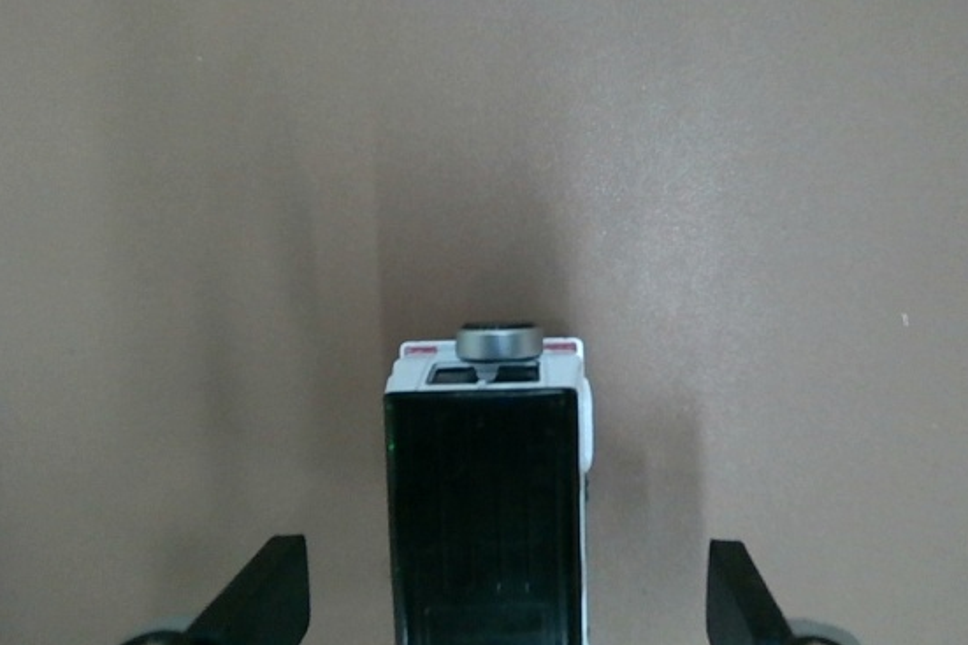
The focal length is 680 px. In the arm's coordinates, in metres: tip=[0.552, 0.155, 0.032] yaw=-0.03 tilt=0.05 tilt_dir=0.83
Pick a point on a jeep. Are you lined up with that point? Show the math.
Jeep: pixel (485, 538)
Where the gripper would land: (514, 557)
Offset right in the picture ≈ -0.005 m
Offset up in the picture ≈ 0.013 m
Picture right, in the arm's axes = (cos(yaw), sin(yaw)) = (cos(-0.03), sin(-0.03)) = (1.000, -0.030)
Picture up, in the arm's axes = (-sin(yaw), cos(yaw)) = (0.030, 1.000)
Move = offset right × picture right + offset up × picture up = -0.005 × (1.000, -0.030) + 0.013 × (0.030, 1.000) = (-0.005, 0.013) m
Target = tip + move = (0.552, 0.155) + (-0.005, 0.013) = (0.547, 0.168) m
Distance to move = √((-0.005)² + 0.013²) = 0.014 m
Lined up (within 0.02 m)? 0.014 < 0.02, so yes
